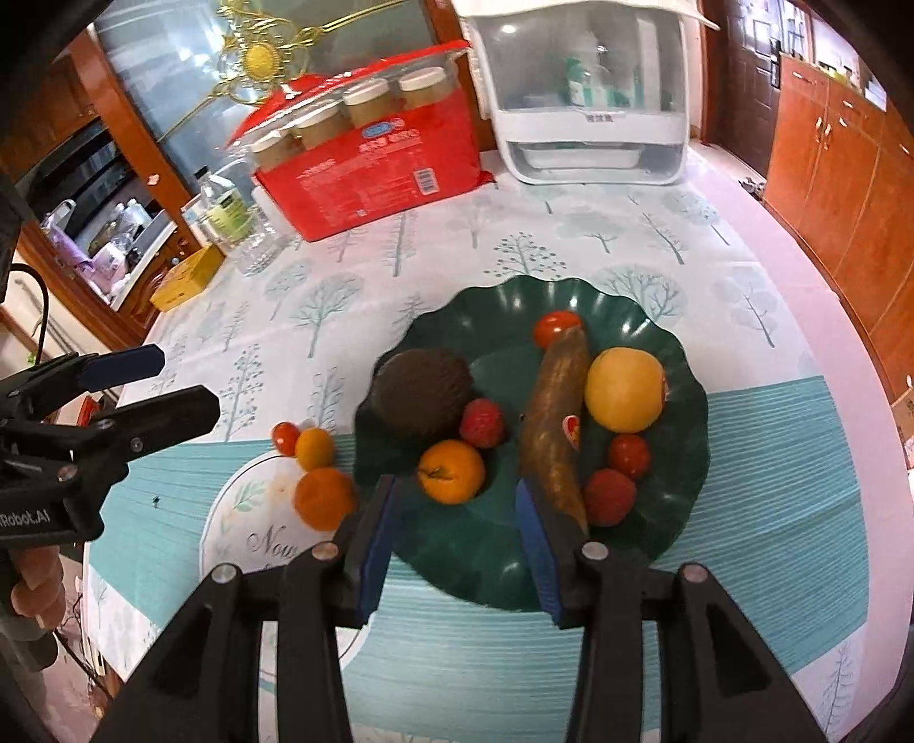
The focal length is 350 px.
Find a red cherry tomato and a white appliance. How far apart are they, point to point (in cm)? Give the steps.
Red cherry tomato: pixel (553, 323), depth ≈ 23.9 cm
White appliance: pixel (626, 114), depth ≈ 26.3 cm
Gap in the image plane ≈ 28.9 cm
Depth gap = 26.3 - 23.9 = 2.4 cm
Straight-line distance = √(gap in the image plane² + depth gap²) = √(28.9² + 2.4²) = 29.0 cm
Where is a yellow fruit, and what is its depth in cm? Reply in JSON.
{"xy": [626, 383], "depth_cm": 18.4}
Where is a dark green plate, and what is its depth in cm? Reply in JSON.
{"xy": [468, 550], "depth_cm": 19.4}
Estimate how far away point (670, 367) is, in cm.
20.8
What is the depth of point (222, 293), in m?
0.48
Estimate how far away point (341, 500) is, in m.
0.21
